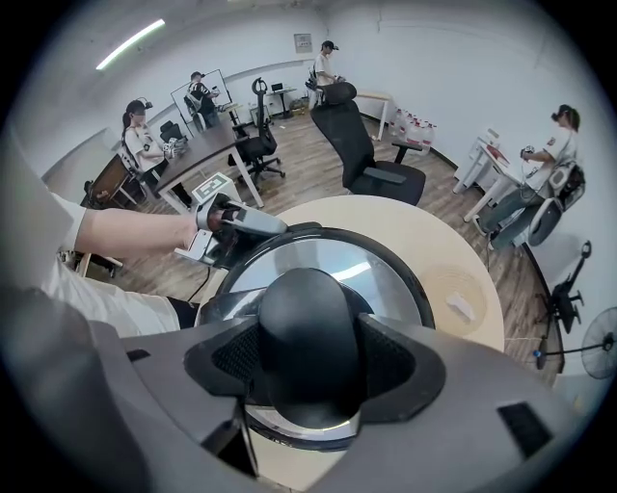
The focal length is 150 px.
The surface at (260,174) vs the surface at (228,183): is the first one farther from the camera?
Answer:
Yep.
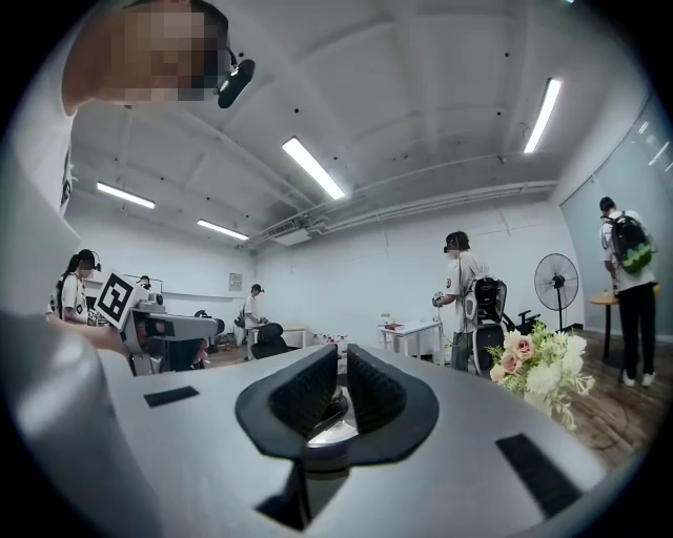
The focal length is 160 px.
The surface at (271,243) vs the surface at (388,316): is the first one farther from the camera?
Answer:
Yep.
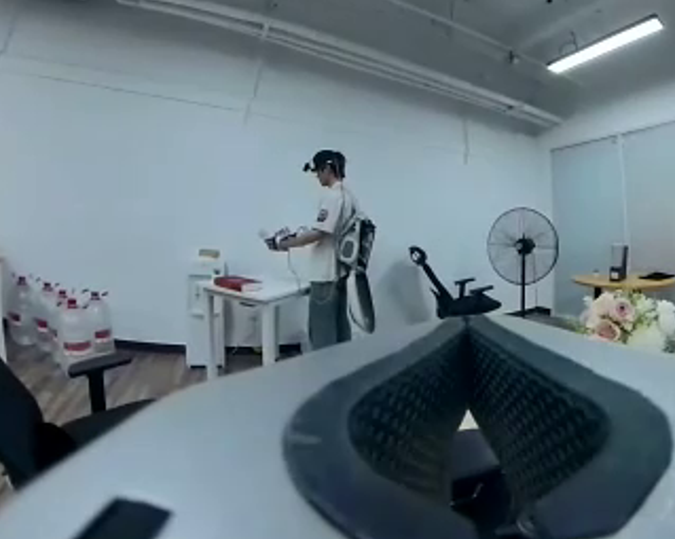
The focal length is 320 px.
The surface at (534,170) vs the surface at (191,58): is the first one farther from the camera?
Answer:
Yep.
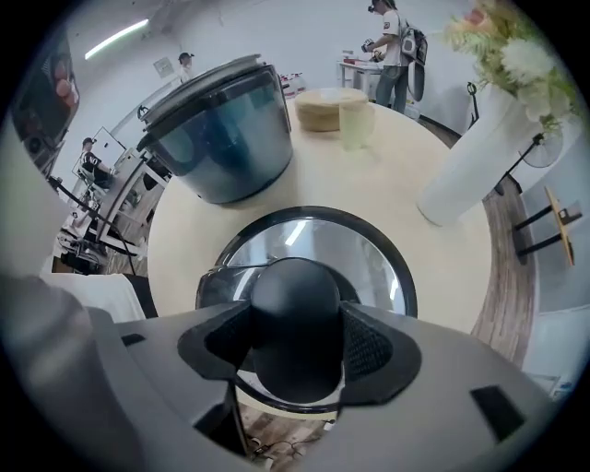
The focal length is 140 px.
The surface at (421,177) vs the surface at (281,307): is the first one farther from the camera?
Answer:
Yep.
